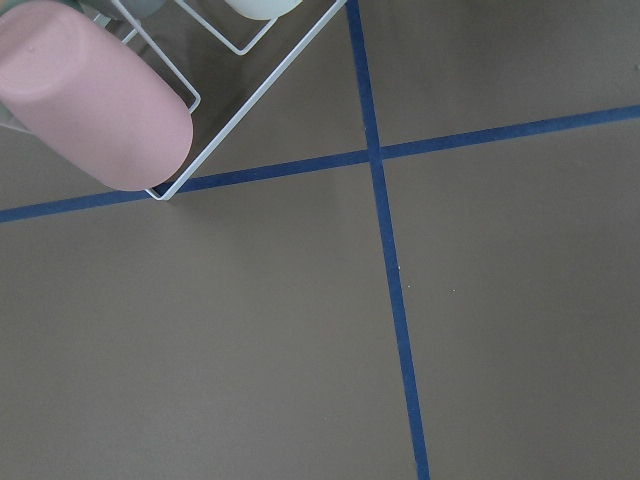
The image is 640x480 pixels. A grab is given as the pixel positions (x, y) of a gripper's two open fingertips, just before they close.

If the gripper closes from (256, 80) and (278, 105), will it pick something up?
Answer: No

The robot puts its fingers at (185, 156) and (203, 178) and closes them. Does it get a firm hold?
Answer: Yes

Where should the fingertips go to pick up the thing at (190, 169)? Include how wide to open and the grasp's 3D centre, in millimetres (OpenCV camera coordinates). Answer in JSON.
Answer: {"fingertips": [[210, 124], [232, 149]], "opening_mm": 26, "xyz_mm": [-77, -82, 362]}

